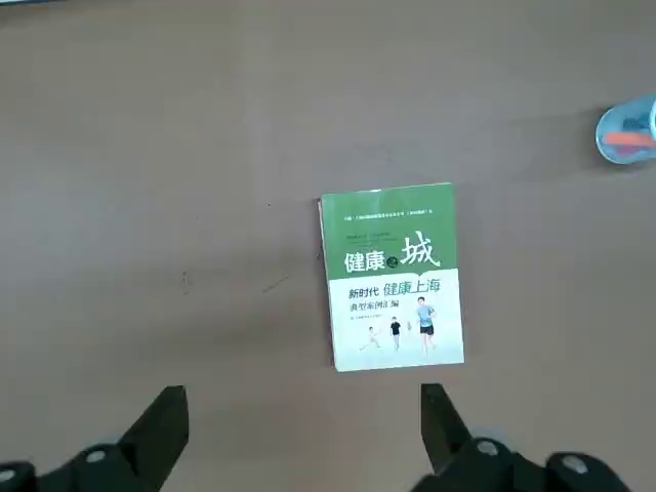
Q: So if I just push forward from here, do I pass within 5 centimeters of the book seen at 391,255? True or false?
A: False
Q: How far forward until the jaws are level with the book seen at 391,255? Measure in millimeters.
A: For the fingertips to be even with the book seen at 391,255, the arm must advance 370 millimeters.
